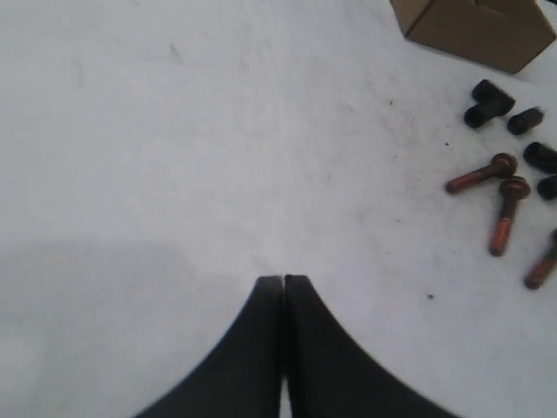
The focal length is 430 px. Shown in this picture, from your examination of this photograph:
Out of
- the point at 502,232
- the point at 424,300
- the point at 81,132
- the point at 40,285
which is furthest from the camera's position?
the point at 502,232

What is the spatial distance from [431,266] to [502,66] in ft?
0.98

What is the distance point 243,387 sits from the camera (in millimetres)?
68

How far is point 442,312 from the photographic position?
261 millimetres

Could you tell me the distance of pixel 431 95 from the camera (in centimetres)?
38.7

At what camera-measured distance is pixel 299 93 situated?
0.30 meters

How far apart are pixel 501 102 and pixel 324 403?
15.54 inches

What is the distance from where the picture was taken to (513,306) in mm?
296

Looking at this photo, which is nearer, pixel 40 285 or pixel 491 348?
pixel 40 285

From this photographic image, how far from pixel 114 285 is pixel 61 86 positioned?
104 millimetres

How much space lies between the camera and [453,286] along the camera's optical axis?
0.910ft

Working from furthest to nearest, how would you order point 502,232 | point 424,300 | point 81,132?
point 502,232 > point 424,300 > point 81,132

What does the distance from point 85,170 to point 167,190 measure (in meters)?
0.04

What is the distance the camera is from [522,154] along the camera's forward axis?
41.6 centimetres

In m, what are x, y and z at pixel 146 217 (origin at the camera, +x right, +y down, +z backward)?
(-0.061, 0.012, -0.199)

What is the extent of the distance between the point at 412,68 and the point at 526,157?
136 mm

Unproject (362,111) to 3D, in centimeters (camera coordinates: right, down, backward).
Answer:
(6.3, -5.9, -32.4)

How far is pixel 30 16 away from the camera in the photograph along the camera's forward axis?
22.5 centimetres

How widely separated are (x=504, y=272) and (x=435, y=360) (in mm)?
109

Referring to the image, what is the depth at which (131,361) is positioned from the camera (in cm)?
16.7

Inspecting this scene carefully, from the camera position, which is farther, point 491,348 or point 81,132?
point 491,348

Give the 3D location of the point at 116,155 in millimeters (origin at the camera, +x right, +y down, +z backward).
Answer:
(-78, -17, -208)
